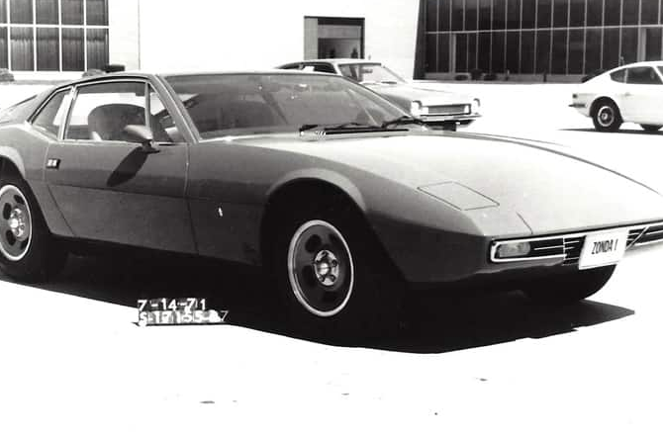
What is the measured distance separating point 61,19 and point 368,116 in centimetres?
4786

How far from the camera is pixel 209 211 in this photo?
18.3 feet

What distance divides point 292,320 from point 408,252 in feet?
2.65

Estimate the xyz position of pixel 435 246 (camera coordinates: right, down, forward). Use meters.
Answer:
(0.44, 0.12, 4.83)

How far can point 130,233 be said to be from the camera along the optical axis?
19.8 ft

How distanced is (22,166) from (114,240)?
959mm

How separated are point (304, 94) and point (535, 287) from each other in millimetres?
1611

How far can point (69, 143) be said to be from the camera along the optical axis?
652 cm

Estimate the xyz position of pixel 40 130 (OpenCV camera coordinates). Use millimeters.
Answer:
(-1740, -532, 6875)

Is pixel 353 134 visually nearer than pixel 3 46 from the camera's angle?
Yes

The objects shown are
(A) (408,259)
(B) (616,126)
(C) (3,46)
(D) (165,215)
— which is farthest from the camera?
(C) (3,46)

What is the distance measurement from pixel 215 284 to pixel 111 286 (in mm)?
613

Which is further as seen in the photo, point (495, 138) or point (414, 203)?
point (495, 138)

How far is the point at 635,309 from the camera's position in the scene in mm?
6086

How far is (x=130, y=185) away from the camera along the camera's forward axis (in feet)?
19.6

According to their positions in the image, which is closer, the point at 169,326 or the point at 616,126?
the point at 169,326

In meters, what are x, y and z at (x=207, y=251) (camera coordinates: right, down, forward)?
(-0.61, 0.16, 5.64)

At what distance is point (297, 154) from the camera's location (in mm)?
5337

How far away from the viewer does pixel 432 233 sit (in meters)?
4.84

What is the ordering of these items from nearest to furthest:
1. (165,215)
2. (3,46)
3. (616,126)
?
(165,215), (616,126), (3,46)

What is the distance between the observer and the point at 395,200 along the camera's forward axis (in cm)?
494

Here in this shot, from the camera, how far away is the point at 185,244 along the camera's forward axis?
574cm

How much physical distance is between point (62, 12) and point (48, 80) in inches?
129
